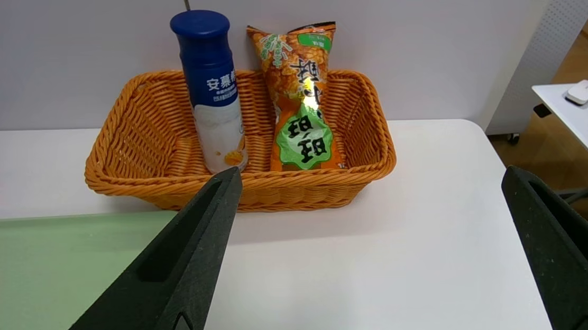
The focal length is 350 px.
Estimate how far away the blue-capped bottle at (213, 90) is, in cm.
32.8
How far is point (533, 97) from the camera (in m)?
1.51
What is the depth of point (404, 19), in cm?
41.4
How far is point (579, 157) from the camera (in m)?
1.68
